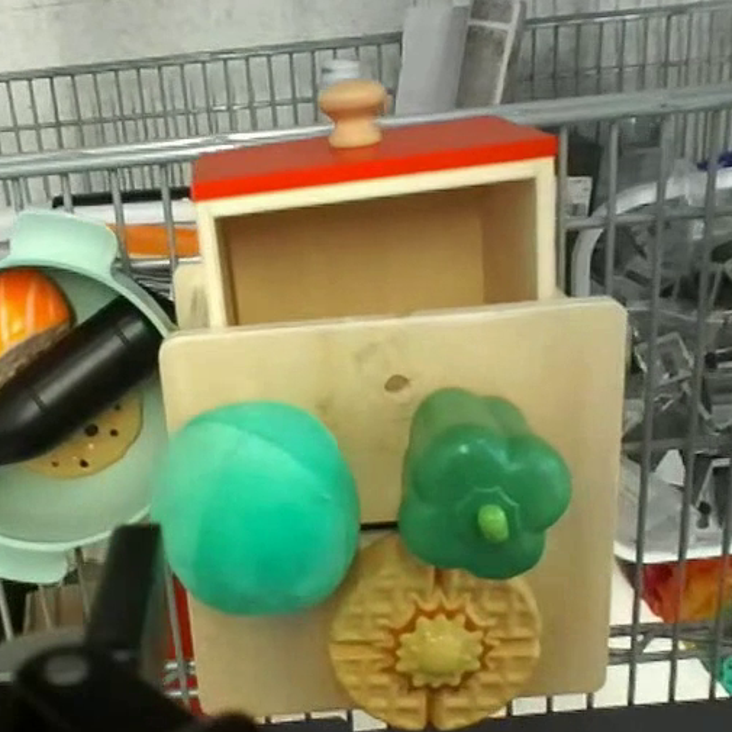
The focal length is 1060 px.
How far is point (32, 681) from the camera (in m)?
0.11
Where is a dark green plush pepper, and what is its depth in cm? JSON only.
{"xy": [483, 505], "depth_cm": 28.9}
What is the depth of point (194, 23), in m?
1.05
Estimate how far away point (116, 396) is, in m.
0.41
